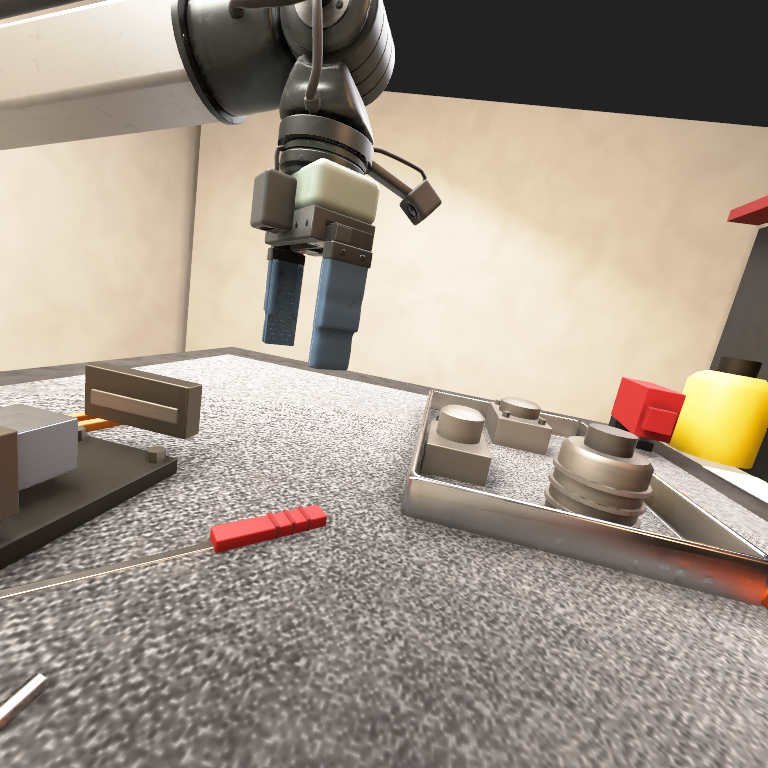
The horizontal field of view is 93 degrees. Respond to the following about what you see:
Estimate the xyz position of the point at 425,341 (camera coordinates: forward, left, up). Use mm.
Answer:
(2967, -339, 347)

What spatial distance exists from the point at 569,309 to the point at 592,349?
353 millimetres

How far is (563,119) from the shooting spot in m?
2.55

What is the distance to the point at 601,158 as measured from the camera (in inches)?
100.53

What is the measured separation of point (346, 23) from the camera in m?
0.23

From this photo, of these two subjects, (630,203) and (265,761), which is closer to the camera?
(265,761)

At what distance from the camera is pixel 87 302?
243.9cm

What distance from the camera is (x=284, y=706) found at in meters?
0.19

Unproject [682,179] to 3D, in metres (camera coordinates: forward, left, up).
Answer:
(2.493, -2.050, 1.404)

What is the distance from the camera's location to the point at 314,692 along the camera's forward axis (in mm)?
200

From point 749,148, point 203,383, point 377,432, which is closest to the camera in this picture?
point 377,432

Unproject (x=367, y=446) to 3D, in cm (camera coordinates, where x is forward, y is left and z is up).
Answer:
(57.3, 2.6, -9.9)

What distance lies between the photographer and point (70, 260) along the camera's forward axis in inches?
89.68

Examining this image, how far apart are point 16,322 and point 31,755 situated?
9.066ft

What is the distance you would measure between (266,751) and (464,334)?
2.88 m

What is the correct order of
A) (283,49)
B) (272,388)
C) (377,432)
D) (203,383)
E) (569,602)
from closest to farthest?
(283,49)
(569,602)
(377,432)
(203,383)
(272,388)

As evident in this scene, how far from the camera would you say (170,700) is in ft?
0.60

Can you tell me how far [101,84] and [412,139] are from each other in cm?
298.4

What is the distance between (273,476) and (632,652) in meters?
0.36

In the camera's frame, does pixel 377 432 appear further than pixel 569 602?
Yes

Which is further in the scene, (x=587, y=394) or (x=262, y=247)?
(x=262, y=247)

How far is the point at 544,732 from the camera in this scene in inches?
7.90

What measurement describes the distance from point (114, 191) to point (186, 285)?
0.94 metres
